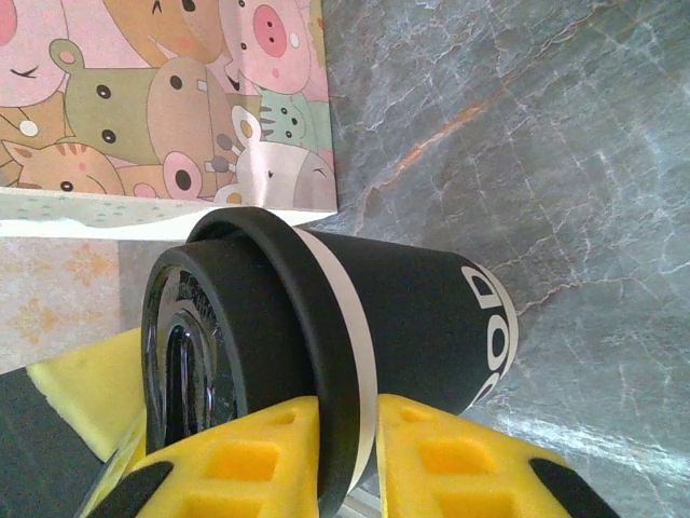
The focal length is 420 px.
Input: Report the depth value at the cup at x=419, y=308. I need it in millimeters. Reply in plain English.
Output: The distance from the camera to the cup at x=419, y=308 is 114 millimeters.
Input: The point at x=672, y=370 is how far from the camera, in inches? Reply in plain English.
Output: Seen from the camera, the point at x=672, y=370 lies at a depth of 5.2 inches.
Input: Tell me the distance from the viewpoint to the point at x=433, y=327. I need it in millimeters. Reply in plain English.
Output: The point at x=433, y=327 sits 115 millimeters from the camera.
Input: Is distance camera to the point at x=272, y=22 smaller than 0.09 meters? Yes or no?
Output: no
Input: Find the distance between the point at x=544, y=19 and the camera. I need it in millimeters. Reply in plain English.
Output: Seen from the camera, the point at x=544, y=19 lies at a depth of 156 millimeters.
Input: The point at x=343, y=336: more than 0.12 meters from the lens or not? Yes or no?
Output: no
